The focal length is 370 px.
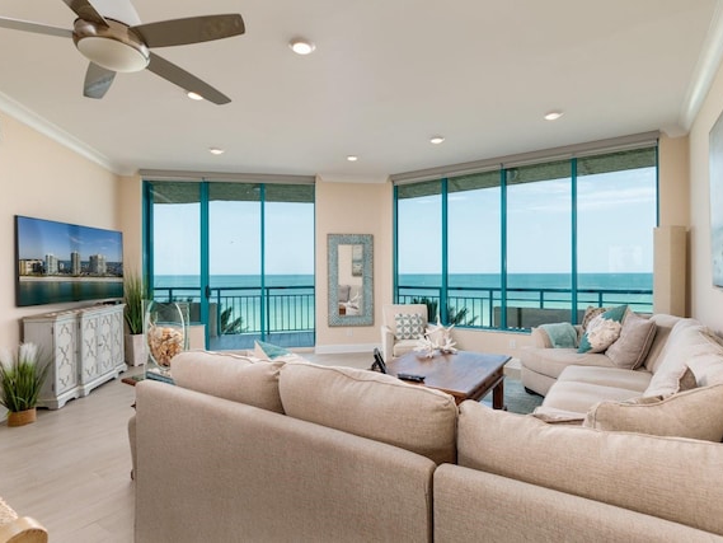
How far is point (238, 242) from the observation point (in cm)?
586

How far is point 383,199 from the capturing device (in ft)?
19.6

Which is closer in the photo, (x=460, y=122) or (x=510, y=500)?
(x=510, y=500)

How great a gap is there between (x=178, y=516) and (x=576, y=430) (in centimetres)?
159

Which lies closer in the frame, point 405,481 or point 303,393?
point 405,481

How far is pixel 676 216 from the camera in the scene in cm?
386

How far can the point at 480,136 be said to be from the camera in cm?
412

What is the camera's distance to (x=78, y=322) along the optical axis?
391 centimetres

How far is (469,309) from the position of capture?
5568 mm

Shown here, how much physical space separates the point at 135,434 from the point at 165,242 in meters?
4.39

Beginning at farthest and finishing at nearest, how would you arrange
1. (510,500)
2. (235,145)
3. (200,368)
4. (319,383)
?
(235,145)
(200,368)
(319,383)
(510,500)

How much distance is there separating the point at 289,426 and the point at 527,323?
4587mm

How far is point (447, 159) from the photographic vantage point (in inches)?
198

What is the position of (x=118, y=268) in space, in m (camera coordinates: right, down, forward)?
(-3.23, -0.03, 5.06)

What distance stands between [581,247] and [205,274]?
5277 millimetres

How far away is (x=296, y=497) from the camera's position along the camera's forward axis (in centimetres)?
123

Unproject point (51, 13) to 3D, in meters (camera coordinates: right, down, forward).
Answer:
(-1.75, -1.46, 2.15)

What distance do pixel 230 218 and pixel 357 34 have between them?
13.4 feet

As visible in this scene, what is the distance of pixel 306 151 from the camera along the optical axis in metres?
4.68

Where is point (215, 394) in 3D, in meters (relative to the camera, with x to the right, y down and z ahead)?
(-0.63, 0.53, 1.62)

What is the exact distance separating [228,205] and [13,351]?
10.3ft

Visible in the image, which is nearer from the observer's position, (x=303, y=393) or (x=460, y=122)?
(x=303, y=393)

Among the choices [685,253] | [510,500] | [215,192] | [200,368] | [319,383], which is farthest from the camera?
[215,192]
